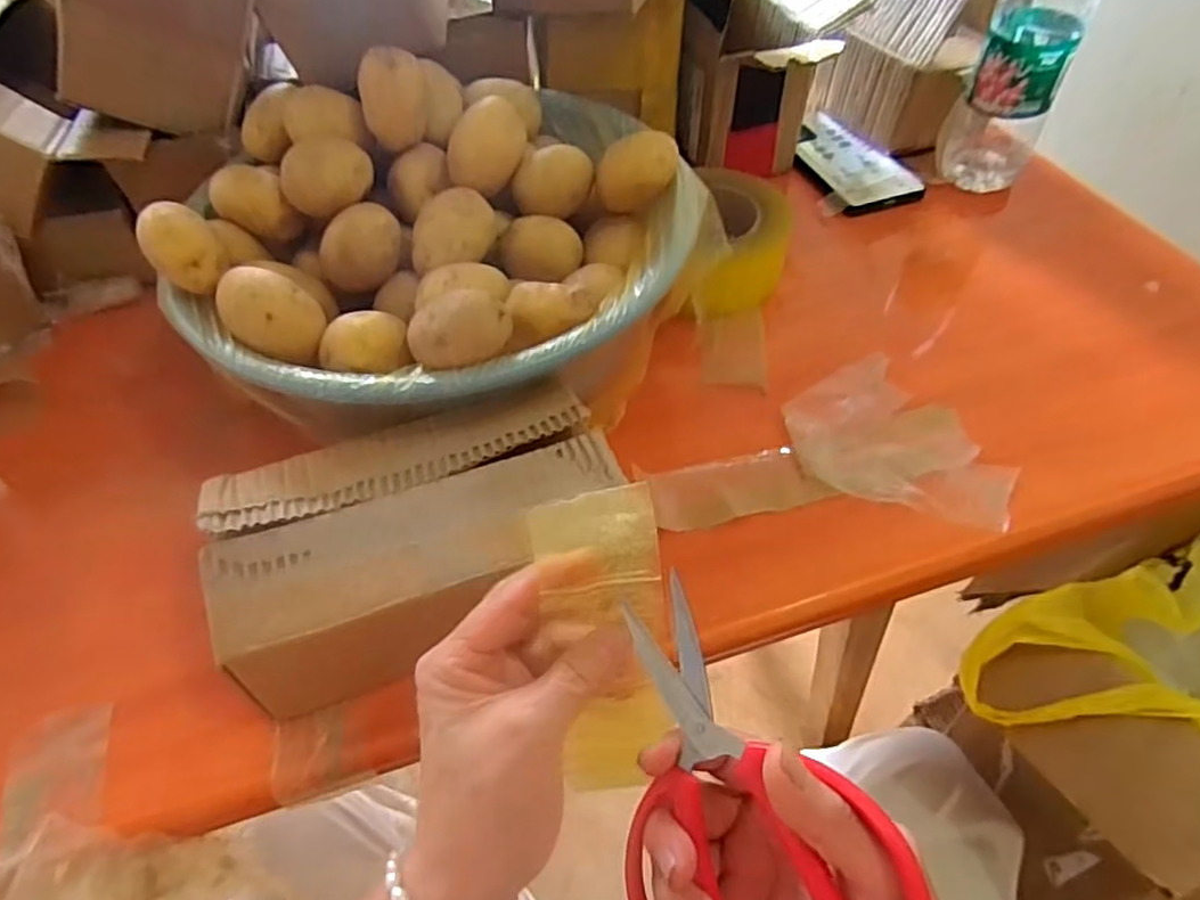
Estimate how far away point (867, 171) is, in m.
0.650
